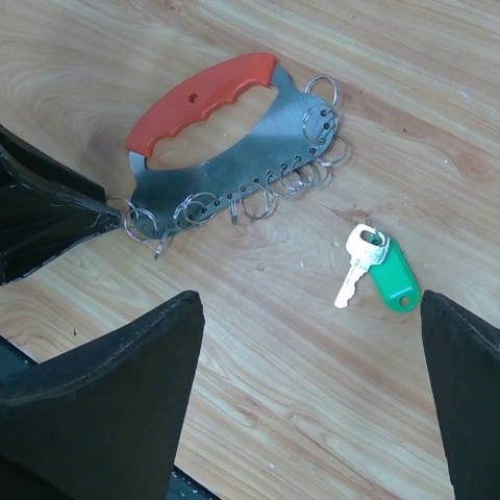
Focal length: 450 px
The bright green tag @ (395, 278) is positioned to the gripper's right.
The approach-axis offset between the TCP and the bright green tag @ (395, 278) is 7.3 centimetres.
